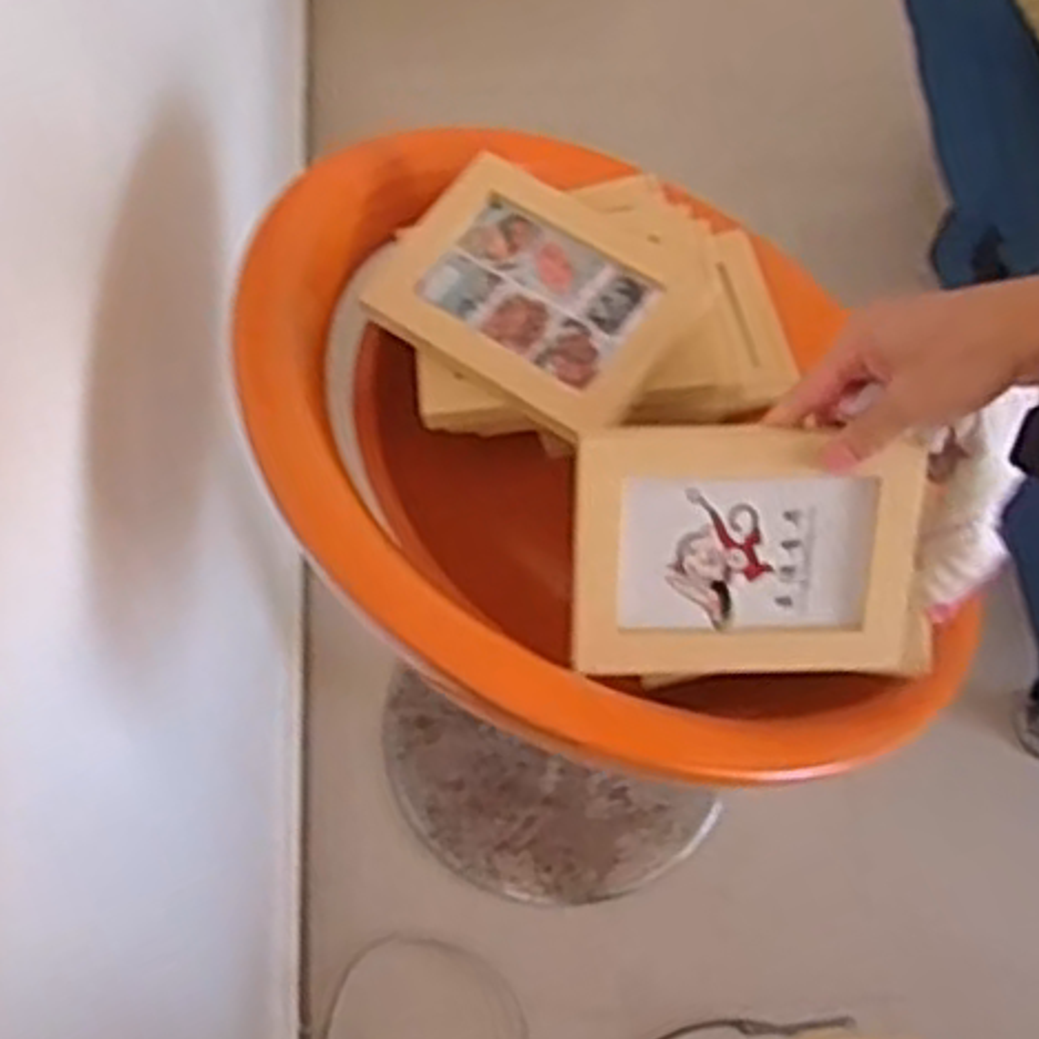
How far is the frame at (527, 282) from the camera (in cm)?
70.3
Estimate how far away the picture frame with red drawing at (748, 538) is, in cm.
60.6
